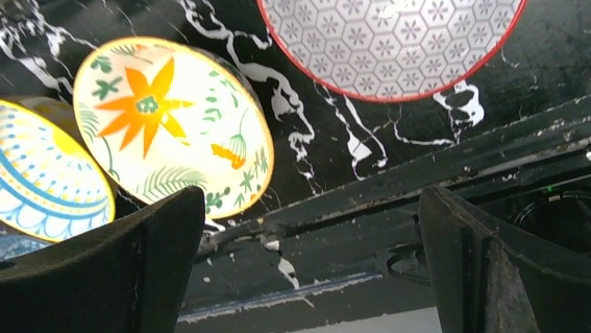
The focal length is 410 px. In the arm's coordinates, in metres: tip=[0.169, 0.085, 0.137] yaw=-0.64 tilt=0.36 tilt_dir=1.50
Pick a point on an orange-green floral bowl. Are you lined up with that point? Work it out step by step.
Orange-green floral bowl: at (170, 122)
Where the gripper would land: (357, 64)
Offset right in the image ≈ -0.128 m
Offset up in the image ≈ -0.048 m
Image right, in the arm's axes = (cos(yaw), sin(yaw)) = (cos(-0.64), sin(-0.64)) = (0.802, -0.597)
Image up, in the arm's axes = (-sin(yaw), cos(yaw)) = (0.597, 0.802)
Move = offset right * image right + offset up * image up = -0.128 * (0.802, -0.597) + (-0.048) * (0.597, 0.802) = (-0.131, 0.038) m
Goal = tip + move = (0.169, 0.085) + (-0.131, 0.038) = (0.038, 0.123) m
Length of the move = sqrt((-0.131)^2 + 0.038^2) = 0.136 m
Lined up (within 0.02 m)? 0.136 >= 0.02, so no
